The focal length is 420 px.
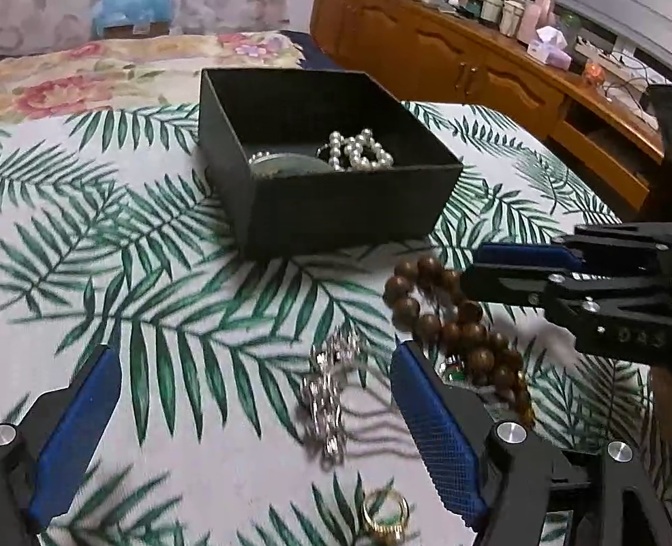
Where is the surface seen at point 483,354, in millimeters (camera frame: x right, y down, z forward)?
(73, 40, 193)

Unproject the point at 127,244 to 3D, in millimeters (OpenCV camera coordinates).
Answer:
(-110, -14, 203)

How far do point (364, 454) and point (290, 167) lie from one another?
178mm

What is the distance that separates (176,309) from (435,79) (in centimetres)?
159.8

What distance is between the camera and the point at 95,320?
6.62 inches

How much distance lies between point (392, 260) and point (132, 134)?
0.674 feet

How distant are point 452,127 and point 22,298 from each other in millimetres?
402

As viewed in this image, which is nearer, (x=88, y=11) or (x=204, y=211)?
(x=204, y=211)

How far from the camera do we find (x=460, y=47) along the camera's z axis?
4.435 feet

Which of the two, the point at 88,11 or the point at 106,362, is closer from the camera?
the point at 106,362

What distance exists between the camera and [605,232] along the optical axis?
0.200 m

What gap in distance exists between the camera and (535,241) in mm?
303

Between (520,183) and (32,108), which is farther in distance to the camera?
(32,108)

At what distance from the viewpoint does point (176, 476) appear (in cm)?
13.7

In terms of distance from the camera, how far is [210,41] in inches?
47.55

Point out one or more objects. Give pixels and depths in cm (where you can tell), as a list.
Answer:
- floral cover (67,76): 89.7 cm
- pearl necklace (357,150)
- gold ring (386,517)
- brown wooden bead bracelet (456,321)
- black jewelry box (347,205): 21.2 cm
- silver hairpin (330,399): 17.3 cm

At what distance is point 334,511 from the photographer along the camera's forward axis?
144 millimetres

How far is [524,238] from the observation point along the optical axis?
0.302 m
